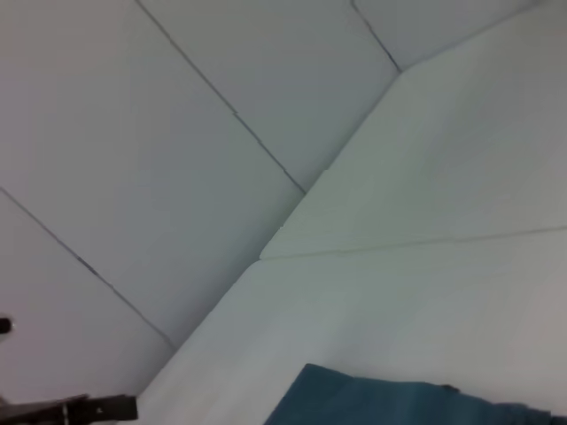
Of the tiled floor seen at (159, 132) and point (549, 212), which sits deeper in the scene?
The tiled floor seen at (159, 132)
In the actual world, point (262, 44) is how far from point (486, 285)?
753 millimeters
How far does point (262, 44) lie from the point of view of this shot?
1084 millimeters
